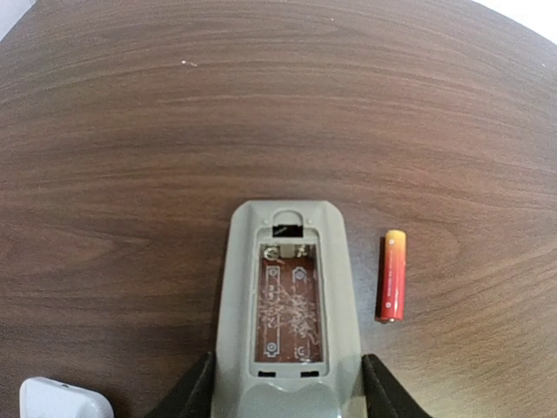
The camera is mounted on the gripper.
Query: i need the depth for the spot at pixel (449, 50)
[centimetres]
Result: About 24.1 centimeters.
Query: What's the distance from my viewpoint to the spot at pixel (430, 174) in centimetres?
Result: Its depth is about 16.6 centimeters.
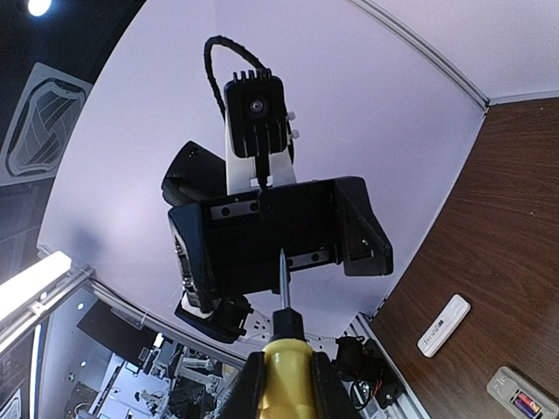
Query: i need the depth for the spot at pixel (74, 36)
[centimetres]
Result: About 169.1 centimeters.
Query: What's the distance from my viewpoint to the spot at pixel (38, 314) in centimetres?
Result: Its depth is about 43.4 centimeters.
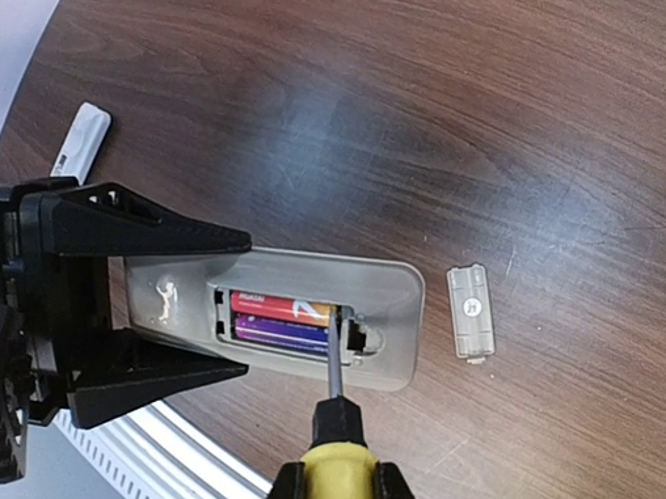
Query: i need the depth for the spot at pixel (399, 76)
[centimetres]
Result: About 29.8 centimeters.
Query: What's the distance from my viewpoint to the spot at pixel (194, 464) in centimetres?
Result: Its depth is about 33.2 centimeters.
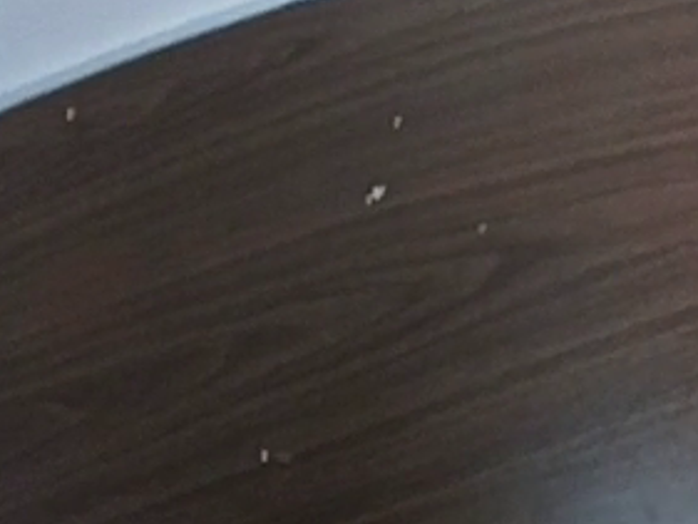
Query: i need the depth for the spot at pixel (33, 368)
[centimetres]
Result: About 39.8 centimeters.
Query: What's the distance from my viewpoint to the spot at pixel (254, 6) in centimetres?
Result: Its depth is about 52.7 centimeters.
